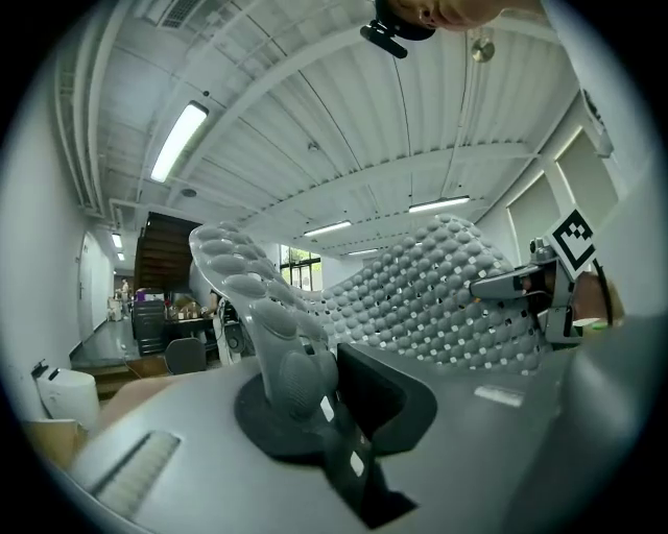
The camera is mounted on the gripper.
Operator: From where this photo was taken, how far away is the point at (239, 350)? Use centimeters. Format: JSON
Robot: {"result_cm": 188.0}
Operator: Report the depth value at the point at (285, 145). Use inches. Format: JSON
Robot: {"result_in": 58.2}
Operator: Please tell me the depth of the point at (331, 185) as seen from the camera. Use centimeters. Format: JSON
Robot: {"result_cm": 224.8}
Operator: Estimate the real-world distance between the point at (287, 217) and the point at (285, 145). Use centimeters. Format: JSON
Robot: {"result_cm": 197.3}
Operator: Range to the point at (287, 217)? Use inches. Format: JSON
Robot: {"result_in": 132.7}
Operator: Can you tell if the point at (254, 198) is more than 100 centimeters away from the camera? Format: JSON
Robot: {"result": true}
